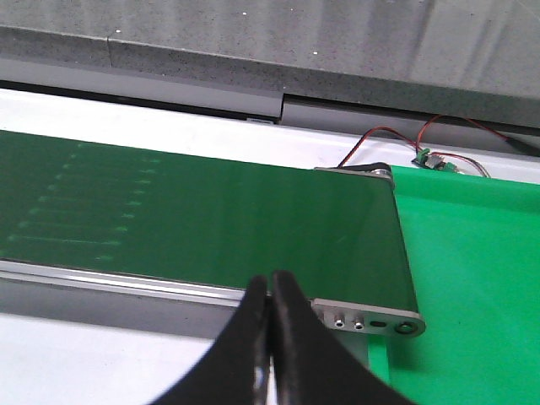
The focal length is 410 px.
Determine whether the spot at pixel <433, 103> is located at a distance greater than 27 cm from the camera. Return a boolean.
true
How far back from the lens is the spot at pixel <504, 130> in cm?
around 57 cm
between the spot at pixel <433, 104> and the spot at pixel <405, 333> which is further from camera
the spot at pixel <433, 104>
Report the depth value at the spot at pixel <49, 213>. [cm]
around 33 cm
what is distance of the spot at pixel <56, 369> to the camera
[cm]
around 31 cm
